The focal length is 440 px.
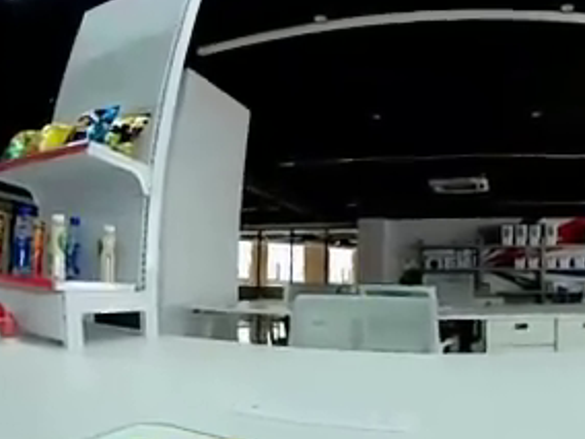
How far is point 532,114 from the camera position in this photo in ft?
12.18

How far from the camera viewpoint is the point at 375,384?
0.75 m

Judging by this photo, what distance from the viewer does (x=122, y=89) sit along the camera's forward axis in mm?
1519

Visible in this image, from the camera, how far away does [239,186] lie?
13.065ft

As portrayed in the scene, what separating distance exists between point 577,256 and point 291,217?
11.356 ft

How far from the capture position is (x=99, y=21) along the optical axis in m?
1.71

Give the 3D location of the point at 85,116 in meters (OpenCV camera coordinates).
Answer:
(-0.663, -0.308, 1.213)

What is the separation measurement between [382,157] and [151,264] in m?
4.39

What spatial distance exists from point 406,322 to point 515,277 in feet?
12.43

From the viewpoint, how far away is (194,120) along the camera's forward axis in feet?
11.15

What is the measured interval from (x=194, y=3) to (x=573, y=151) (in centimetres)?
452.0

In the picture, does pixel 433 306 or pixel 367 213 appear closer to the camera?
pixel 433 306

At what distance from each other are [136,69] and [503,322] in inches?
86.19

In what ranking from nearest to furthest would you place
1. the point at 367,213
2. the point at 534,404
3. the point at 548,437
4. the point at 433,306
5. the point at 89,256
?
the point at 548,437 < the point at 534,404 < the point at 433,306 < the point at 89,256 < the point at 367,213

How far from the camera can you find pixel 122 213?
1381 mm

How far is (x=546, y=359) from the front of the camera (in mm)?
852

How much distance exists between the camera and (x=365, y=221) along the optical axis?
16.700 feet

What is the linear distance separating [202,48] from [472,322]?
302.4 centimetres

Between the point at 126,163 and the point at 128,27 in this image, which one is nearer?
the point at 126,163

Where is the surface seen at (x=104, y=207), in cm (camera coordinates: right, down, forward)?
(-66.4, -4.8, 140.5)

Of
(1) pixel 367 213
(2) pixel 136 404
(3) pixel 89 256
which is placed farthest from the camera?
(1) pixel 367 213

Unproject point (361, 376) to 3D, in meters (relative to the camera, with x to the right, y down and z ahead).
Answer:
(0.128, 0.316, 0.833)
